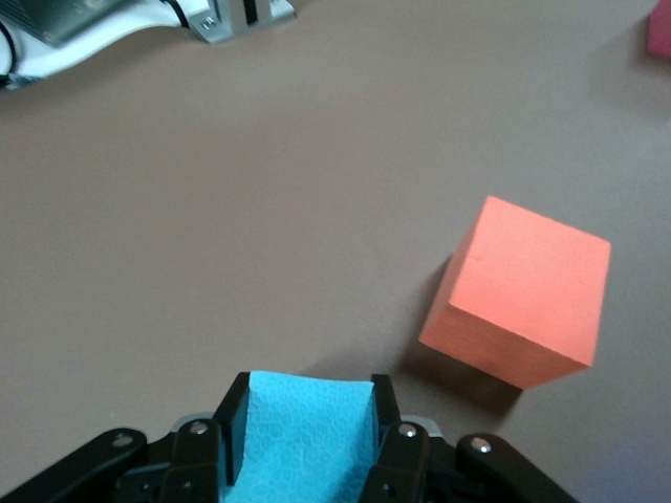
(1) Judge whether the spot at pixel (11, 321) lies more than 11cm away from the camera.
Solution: Yes.
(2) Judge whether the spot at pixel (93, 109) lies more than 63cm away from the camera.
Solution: No.
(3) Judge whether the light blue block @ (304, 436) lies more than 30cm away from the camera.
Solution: No.
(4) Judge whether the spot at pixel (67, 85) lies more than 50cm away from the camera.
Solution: No.
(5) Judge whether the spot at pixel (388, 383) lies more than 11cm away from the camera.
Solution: Yes.
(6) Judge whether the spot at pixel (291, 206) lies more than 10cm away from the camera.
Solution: Yes.
